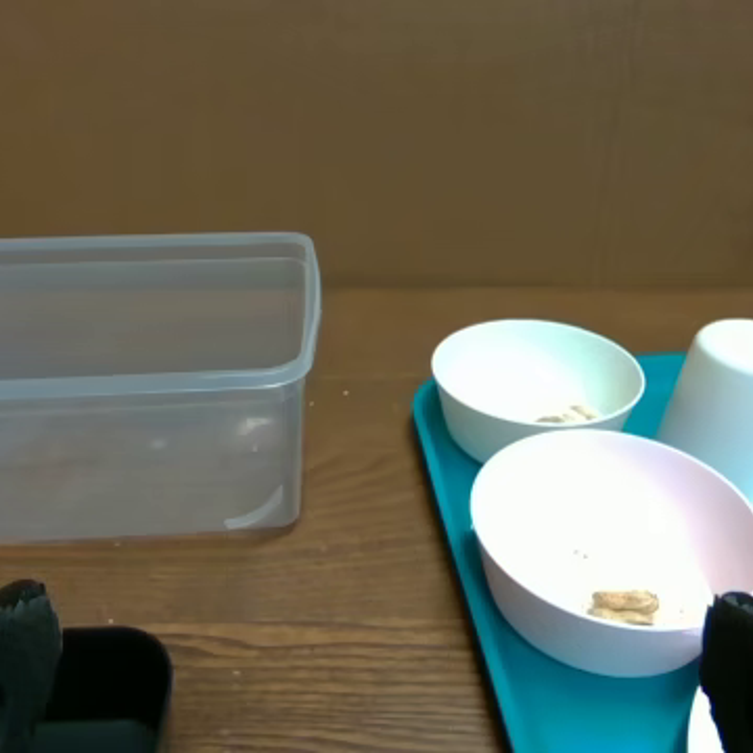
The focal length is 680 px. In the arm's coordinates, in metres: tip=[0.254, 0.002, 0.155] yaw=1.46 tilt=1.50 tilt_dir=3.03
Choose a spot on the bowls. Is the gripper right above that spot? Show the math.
Bowls: at (538, 388)
Going straight down, the gripper lands: below the picture
Offset right in the picture ≈ 0.101 m
Offset up in the picture ≈ 0.311 m
Picture right, in the arm's axes = (cos(yaw), sin(yaw)) = (cos(1.46), sin(1.46)) = (0.111, 0.994)
Picture up, in the arm's axes = (-sin(yaw), cos(yaw)) = (-0.994, 0.111)
Move = offset right · picture right + offset up · picture up = 0.101 · (0.111, 0.994) + 0.311 · (-0.994, 0.111) = (-0.298, 0.135) m
New position = tip + move = (0.254, 0.002) + (-0.298, 0.135) = (-0.044, 0.137) m
Distance to move = √((-0.298)² + 0.135²) = 0.327 m
Lined up (within 0.02 m)? 0.327 ≥ 0.02, so no
